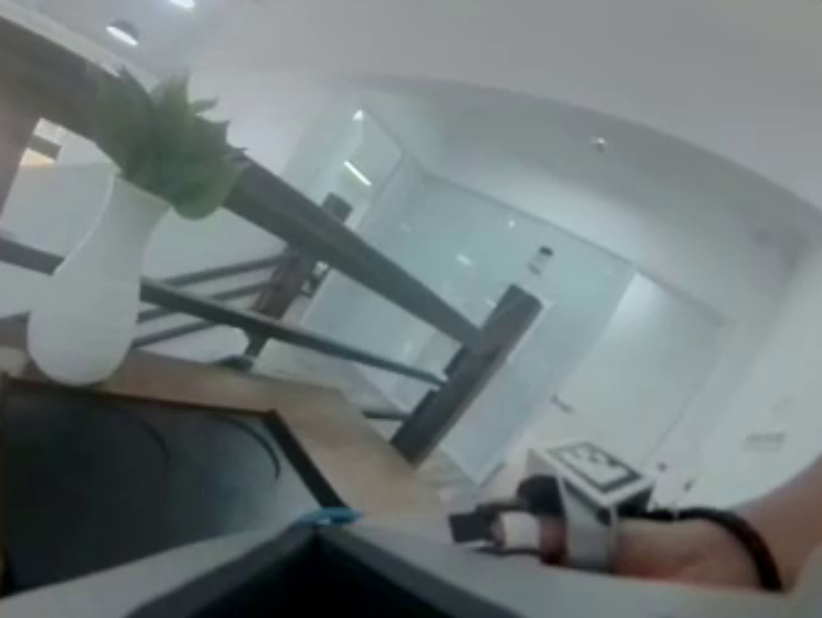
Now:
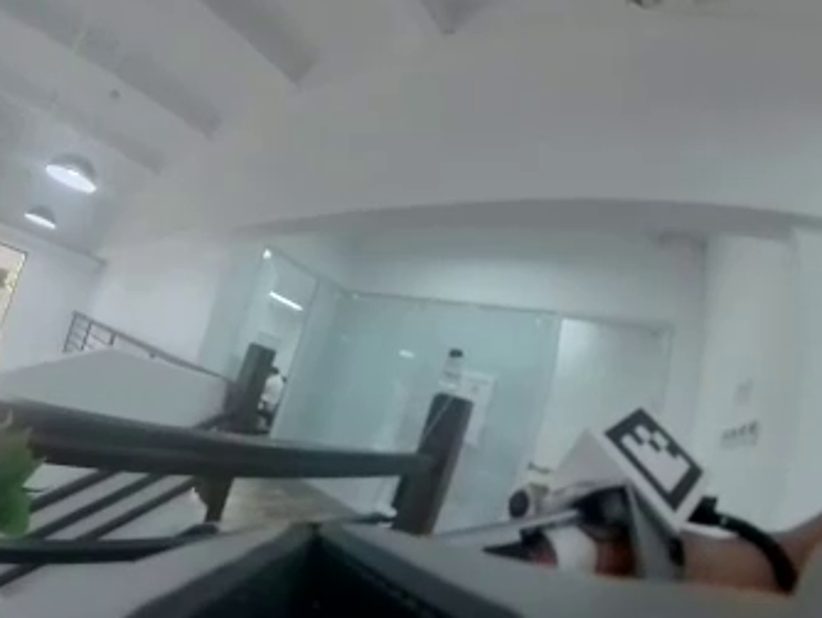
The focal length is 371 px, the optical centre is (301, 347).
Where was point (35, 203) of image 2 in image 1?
[120, 16]
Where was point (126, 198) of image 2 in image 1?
[220, 23]
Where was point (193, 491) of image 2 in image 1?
[237, 328]
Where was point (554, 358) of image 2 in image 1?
[614, 308]
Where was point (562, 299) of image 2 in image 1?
[643, 252]
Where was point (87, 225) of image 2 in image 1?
[172, 46]
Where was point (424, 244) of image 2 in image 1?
[524, 151]
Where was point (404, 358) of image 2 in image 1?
[461, 263]
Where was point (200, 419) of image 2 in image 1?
[261, 257]
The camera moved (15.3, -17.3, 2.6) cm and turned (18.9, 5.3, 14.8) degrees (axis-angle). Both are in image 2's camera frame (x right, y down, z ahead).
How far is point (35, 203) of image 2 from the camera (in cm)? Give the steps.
Match in image 1: (120, 16)
Lens distortion: too large to triangulate
Depth ≈ 515.7 cm
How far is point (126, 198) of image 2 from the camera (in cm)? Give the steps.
Match in image 1: (220, 23)
Lens distortion: too large to triangulate
Depth ≈ 555.3 cm
